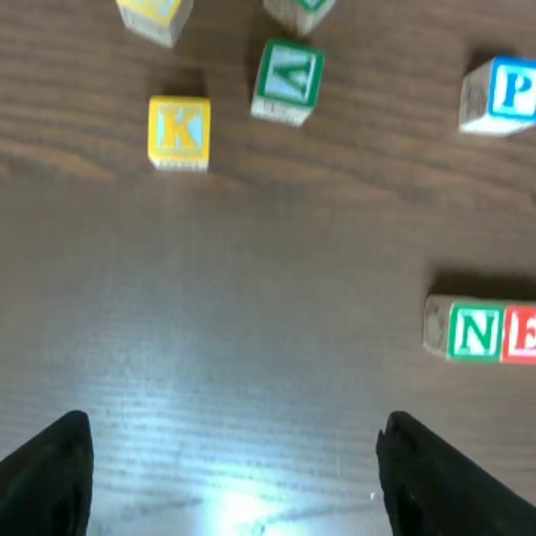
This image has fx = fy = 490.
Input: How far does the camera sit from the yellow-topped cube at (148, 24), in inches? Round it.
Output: around 10 inches
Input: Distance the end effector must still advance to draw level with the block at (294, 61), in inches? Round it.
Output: around 7 inches
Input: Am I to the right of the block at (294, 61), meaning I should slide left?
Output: nope
